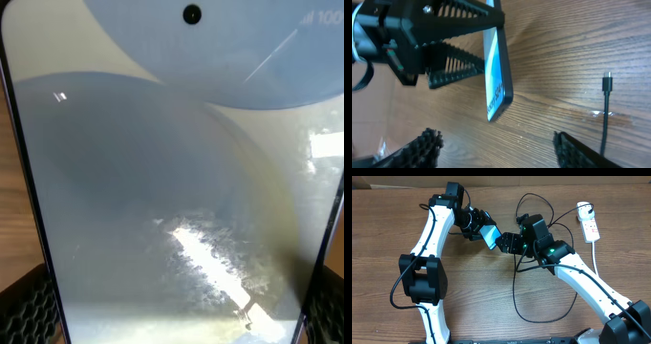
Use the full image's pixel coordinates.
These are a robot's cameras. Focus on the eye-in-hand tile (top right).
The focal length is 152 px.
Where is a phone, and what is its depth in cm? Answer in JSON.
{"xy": [497, 70], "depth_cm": 13.3}
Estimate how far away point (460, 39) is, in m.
0.435
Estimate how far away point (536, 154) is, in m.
0.267
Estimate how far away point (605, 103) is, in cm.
21.4
